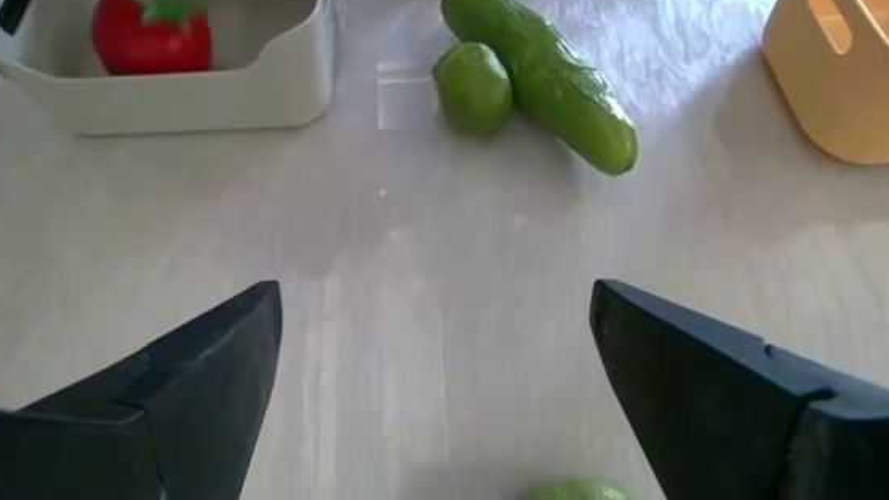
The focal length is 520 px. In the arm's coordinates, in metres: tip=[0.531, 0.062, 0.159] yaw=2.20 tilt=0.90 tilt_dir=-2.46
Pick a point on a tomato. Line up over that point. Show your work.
Tomato: pixel (151, 21)
Spot straight below the gripper: (439, 425)
Gap right in the image ≈ -0.161 m
Gap up in the image ≈ 0.209 m
Image right, in the arm's axes = (cos(yaw), sin(yaw)) = (cos(2.20), sin(2.20)) = (-0.589, 0.808)
Image up, in the arm's axes = (-sin(yaw), cos(yaw)) = (-0.808, -0.589)
Move = gap right × image right + gap up × image up = -0.161 × (-0.589, 0.808) + 0.209 × (-0.808, -0.589) = (-0.074, -0.253) m
Target = tip + move = (0.531, 0.062) + (-0.074, -0.253) = (0.457, -0.191) m
Length of the move = √((-0.074)² + (-0.253)²) = 0.264 m
Lined up already (within 0.02 m)? 0.264 ≥ 0.02, so no
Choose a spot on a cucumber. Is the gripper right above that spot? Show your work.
Cucumber: pixel (563, 90)
Spot straight below the gripper: (439, 425)
Gap right in the image ≈ 0.074 m
Gap up in the image ≈ 0.168 m
Image right, in the arm's axes = (cos(yaw), sin(yaw)) = (cos(2.20), sin(2.20)) = (-0.589, 0.808)
Image up, in the arm's axes = (-sin(yaw), cos(yaw)) = (-0.808, -0.589)
Move = gap right × image right + gap up × image up = 0.074 × (-0.589, 0.808) + 0.168 × (-0.808, -0.589) = (-0.179, -0.039) m
Target = tip + move = (0.531, 0.062) + (-0.179, -0.039) = (0.352, 0.023) m
Length of the move = √((-0.179)² + (-0.039)²) = 0.183 m
Lined up (within 0.02 m)? 0.183 ≥ 0.02, so no
